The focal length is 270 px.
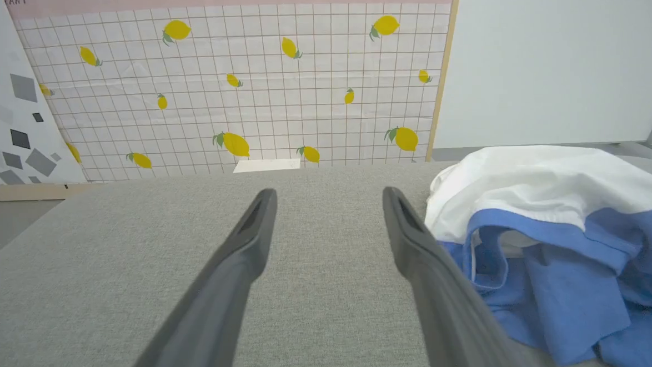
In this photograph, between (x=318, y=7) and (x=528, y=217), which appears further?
(x=318, y=7)

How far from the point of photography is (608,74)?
3.391 ft

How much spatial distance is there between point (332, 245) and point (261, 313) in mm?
95

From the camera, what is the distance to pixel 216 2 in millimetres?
707

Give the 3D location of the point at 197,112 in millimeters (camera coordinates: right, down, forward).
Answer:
(-415, -229, 859)

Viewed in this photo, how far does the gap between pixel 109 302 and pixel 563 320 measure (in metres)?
0.350

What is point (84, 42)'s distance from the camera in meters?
0.722

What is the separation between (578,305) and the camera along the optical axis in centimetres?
18.1

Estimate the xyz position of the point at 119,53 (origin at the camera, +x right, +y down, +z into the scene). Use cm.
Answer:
(-60.4, -38.1, 74.8)

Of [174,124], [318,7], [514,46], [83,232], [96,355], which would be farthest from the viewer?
[514,46]

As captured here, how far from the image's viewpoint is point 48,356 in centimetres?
18.7

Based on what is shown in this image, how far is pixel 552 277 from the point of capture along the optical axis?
7.37 inches

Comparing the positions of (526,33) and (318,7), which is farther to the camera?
(526,33)

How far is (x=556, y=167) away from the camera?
20.7 cm

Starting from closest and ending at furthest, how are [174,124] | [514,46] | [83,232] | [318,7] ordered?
[83,232] → [318,7] → [174,124] → [514,46]

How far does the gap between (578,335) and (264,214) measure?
0.738 ft

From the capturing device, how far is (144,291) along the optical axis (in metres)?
0.235

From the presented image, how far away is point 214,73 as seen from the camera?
0.800 metres

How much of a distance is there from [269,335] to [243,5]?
811mm

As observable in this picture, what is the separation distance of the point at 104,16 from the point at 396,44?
0.826 metres

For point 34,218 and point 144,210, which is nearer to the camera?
point 144,210

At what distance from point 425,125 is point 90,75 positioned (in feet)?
3.517

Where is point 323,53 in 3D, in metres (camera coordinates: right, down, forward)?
(-0.008, -0.387, 0.795)
